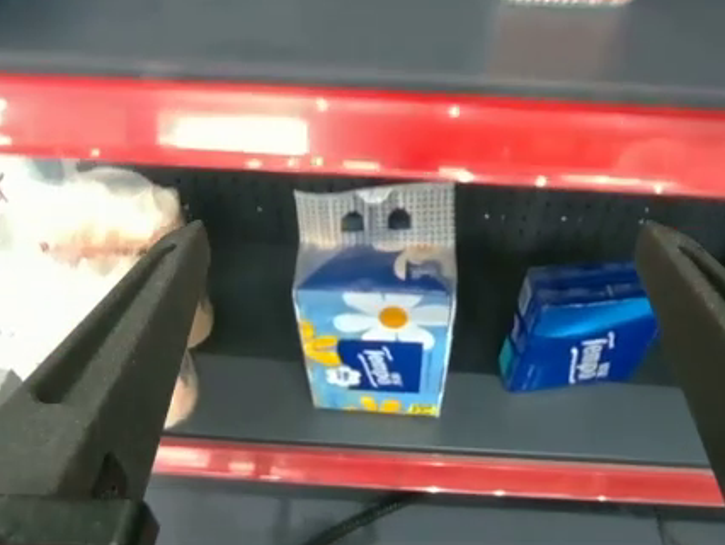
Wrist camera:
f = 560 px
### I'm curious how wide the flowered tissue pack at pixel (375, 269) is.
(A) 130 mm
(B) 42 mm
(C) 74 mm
(A)

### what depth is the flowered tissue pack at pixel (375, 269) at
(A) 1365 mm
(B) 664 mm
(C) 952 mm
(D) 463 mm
(D)

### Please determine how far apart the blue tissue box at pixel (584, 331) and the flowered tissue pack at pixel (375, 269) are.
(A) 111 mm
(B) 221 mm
(B)

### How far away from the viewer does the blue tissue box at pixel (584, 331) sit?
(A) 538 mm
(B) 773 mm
(A)

